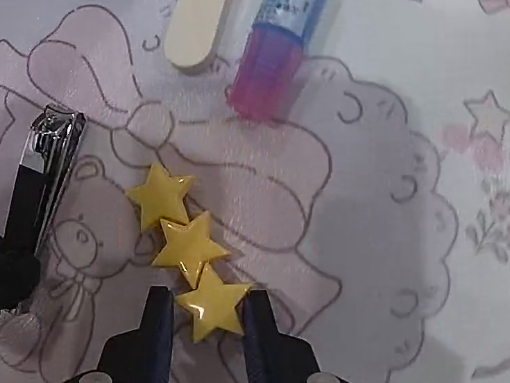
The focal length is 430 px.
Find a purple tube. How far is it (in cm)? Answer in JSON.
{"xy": [291, 7], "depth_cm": 11.7}
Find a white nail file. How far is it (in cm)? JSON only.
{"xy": [191, 36], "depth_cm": 13.3}
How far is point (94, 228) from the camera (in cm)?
14.3
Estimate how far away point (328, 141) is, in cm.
12.9
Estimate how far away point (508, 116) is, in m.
0.116
